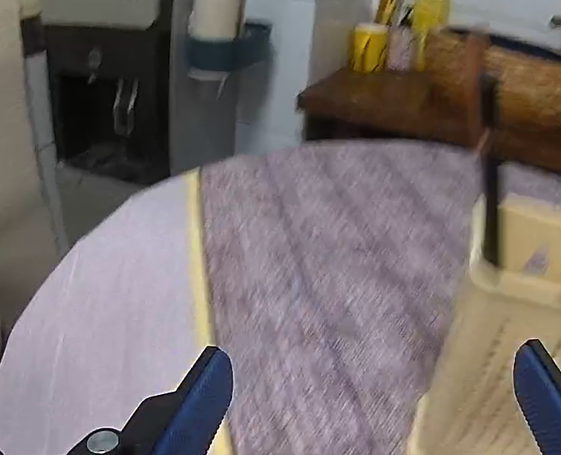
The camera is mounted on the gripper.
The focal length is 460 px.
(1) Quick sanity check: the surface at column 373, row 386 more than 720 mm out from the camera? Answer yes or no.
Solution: no
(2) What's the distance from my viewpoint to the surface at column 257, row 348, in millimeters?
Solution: 322 mm
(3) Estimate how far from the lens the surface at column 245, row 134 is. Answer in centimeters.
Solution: 101.8 cm
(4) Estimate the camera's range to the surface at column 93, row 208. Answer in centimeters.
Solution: 91.3 cm
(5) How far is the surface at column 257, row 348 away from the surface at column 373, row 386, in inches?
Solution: 3.4 in
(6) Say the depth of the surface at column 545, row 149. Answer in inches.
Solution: 27.0 in
